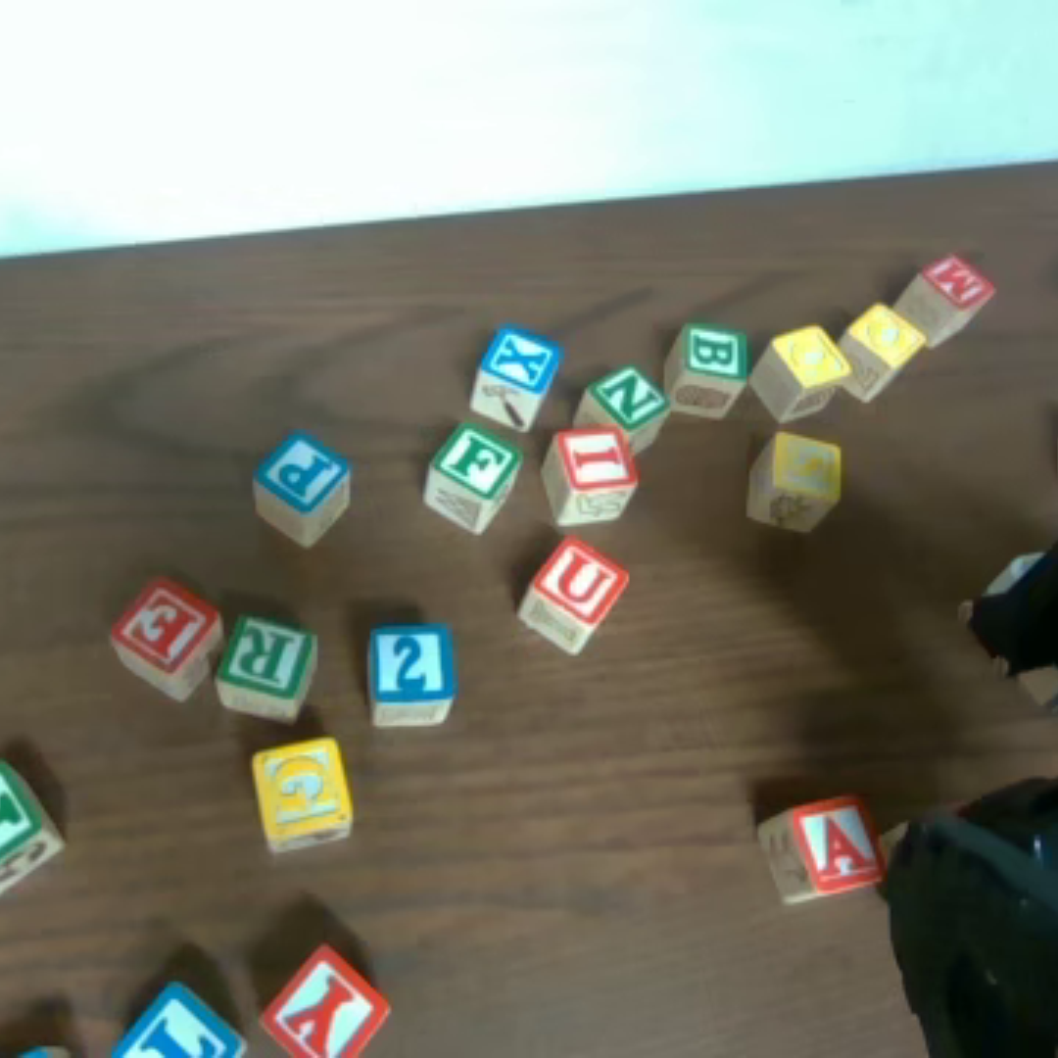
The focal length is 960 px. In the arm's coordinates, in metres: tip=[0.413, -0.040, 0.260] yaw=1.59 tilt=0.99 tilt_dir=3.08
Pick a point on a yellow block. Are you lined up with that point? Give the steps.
Yellow block: at (304, 792)
Going straight down, the gripper lands at: (334, 1013)
Error right in the image ≈ -0.014 m
Error up in the image ≈ 0.068 m
Image right, in the arm's axes = (cos(yaw), sin(yaw)) = (cos(1.59), sin(1.59)) = (-0.019, 1.000)
Image up, in the arm's axes = (-sin(yaw), cos(yaw)) = (-1.000, -0.019)
Move = error right * image right + error up * image up = -0.014 * (-0.019, 1.000) + 0.068 * (-1.000, -0.019) = (-0.068, -0.015) m
Target = tip + move = (0.413, -0.040) + (-0.068, -0.015) = (0.345, -0.055) m
Distance to move = sqrt((-0.068)^2 + (-0.015)^2) = 0.070 m
Lined up (within 0.02 m)? 0.070 >= 0.02, so no
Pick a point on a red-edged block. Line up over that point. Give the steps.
Red-edged block: at (166, 636)
Going straight down, the gripper lands at: (334, 1013)
Error right in the image ≈ -0.068 m
Error up in the image ≈ 0.123 m
Image right, in the arm's axes = (cos(yaw), sin(yaw)) = (cos(1.59), sin(1.59)) = (-0.019, 1.000)
Image up, in the arm's axes = (-sin(yaw), cos(yaw)) = (-1.000, -0.019)
Move = error right * image right + error up * image up = -0.068 * (-0.019, 1.000) + 0.123 * (-1.000, -0.019) = (-0.122, -0.070) m
Target = tip + move = (0.413, -0.040) + (-0.122, -0.070) = (0.291, -0.110) m
Distance to move = sqrt((-0.122)^2 + (-0.070)^2) = 0.141 m
Lined up before the move (within 0.02 m)? 0.141 >= 0.02, so no
